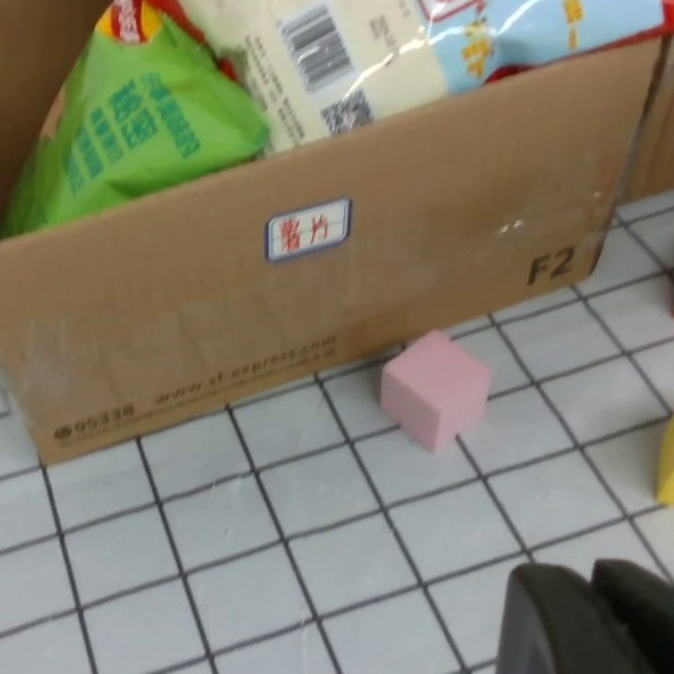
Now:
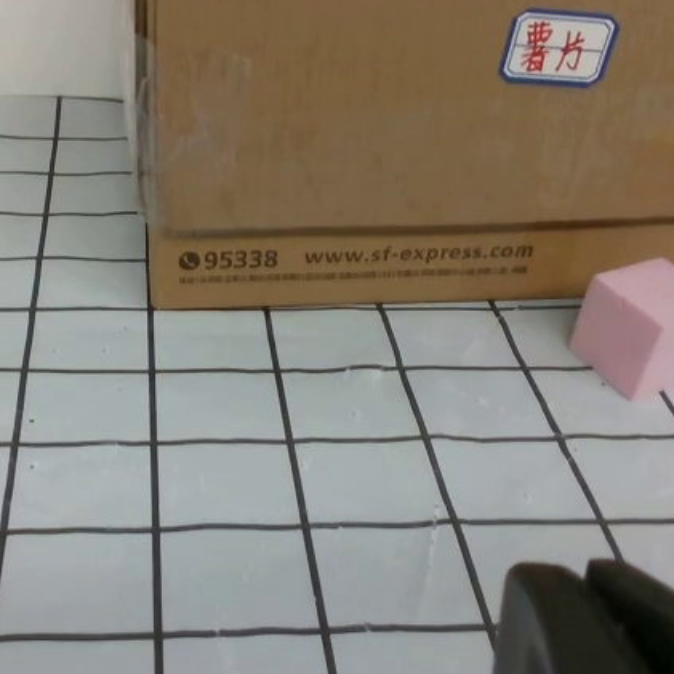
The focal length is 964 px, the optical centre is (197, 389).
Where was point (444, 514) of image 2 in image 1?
[308, 614]
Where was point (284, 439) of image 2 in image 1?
[177, 574]
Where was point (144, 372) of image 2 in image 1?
[54, 536]
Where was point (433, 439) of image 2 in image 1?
[290, 540]
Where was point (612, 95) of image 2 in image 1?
[362, 241]
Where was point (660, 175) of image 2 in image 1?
[418, 269]
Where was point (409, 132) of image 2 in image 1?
[209, 312]
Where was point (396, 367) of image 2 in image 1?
[250, 471]
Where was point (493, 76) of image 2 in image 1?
[262, 262]
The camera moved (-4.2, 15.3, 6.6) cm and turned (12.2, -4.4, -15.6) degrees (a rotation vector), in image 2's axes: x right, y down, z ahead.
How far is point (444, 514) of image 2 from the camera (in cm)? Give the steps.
Match in image 1: (308, 614)
Lens distortion: small
Without the rotation = (308, 614) rotated by (-12.2, 4.4, 15.6) degrees = (295, 882)
Disparity in y = 882 - 514 = 368 px
Pixels from centre = 882 - 389 = 493 px
Depth = (focal length * move down - pixels from centre * move ahead) / disparity = (964 * 15.3 - 493 * 6.6) / 368 = (14749.2 - 3253.8) / 368 = 11495.4 / 368 = 31.2 cm
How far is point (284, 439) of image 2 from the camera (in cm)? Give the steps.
Match in image 1: (177, 574)
Lens distortion: small
Without the rotation = (177, 574) rotated by (-12.2, 4.4, 15.6) degrees = (170, 794)
Disparity in y = 794 - 439 = 355 px
Pixels from centre = 794 - 389 = 405 px
Depth = (focal length * move down - pixels from centre * move ahead) / disparity = (964 * 15.3 - 405 * 6.6) / 355 = (14749.2 - 2673) / 355 = 12076.2 / 355 = 34.0 cm
